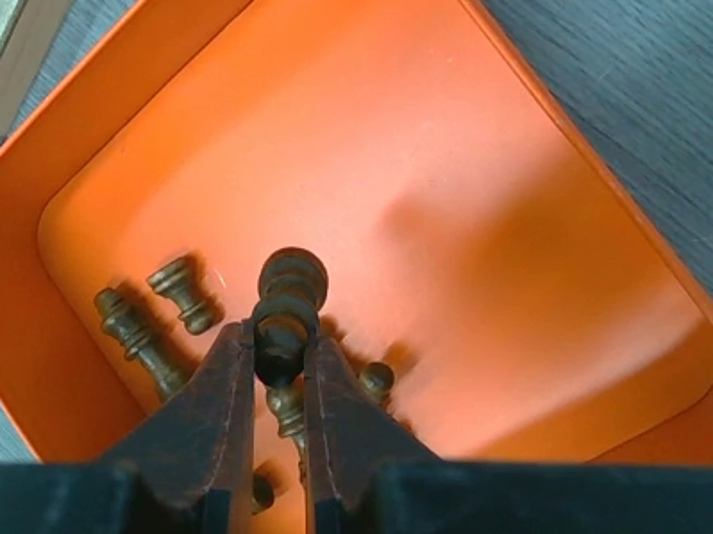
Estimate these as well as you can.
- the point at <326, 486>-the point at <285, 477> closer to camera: the point at <326, 486>
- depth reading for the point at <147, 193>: 249 millimetres
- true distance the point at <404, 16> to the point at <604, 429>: 142 millimetres
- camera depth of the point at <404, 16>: 217 millimetres
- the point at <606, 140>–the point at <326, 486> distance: 171 millimetres
